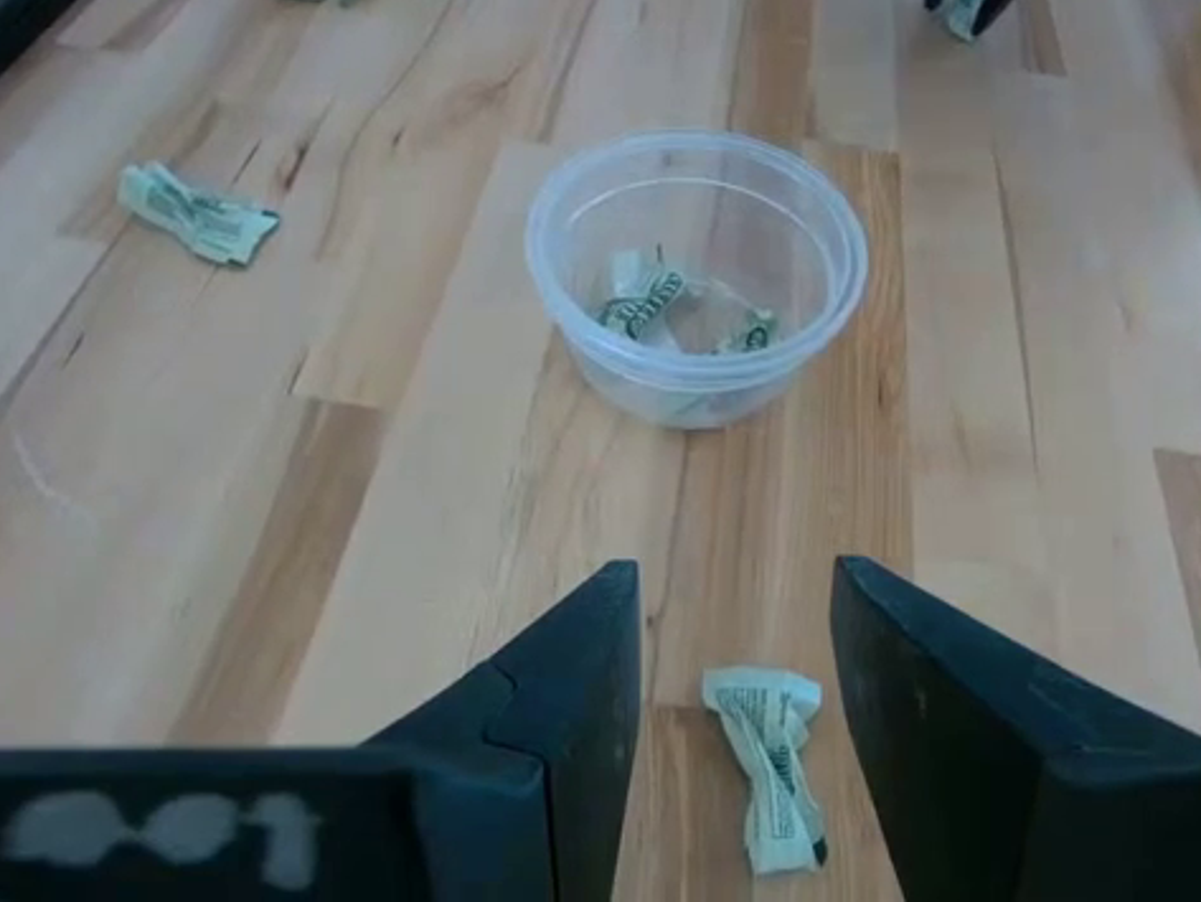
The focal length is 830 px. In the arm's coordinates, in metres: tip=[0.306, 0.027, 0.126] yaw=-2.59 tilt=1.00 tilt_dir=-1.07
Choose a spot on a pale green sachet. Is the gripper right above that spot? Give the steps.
Pale green sachet: pixel (217, 224)
Where the gripper would land: (676, 828)
Error right in the image ≈ -0.178 m
Error up in the image ≈ 0.208 m
Image right, in the arm's axes = (cos(yaw), sin(yaw)) = (cos(-2.59), sin(-2.59)) = (-0.852, -0.524)
Image up, in the arm's axes = (-sin(yaw), cos(yaw)) = (0.524, -0.852)
Move = error right * image right + error up * image up = -0.178 * (-0.852, -0.524) + 0.208 * (0.524, -0.852) = (0.261, -0.084) m
Target = tip + move = (0.306, 0.027) + (0.261, -0.084) = (0.567, -0.057) m
Distance to move = sqrt(0.261^2 + (-0.084)^2) = 0.274 m
Lined up (within 0.02 m)? 0.274 >= 0.02, so no
